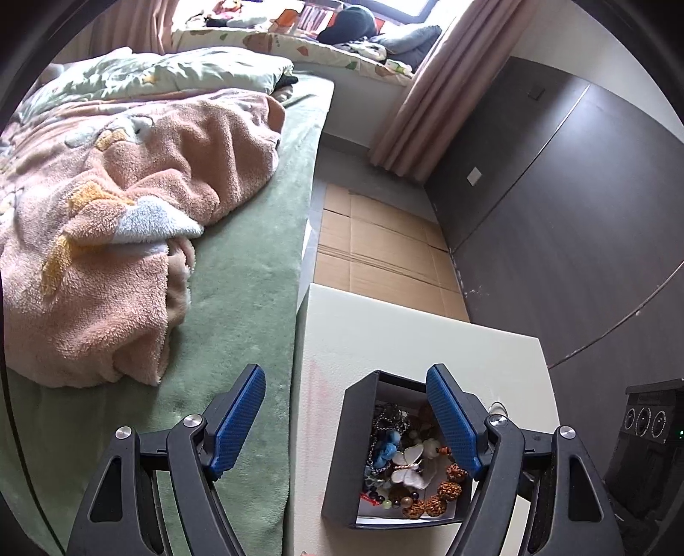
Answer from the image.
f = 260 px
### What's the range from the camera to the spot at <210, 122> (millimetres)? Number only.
260

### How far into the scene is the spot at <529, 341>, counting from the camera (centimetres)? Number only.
38.9

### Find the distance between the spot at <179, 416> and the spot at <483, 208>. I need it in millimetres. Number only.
1331

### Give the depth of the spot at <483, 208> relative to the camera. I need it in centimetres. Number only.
108.9

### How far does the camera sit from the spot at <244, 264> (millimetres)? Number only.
262

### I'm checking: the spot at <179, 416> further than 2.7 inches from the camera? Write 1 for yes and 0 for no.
1

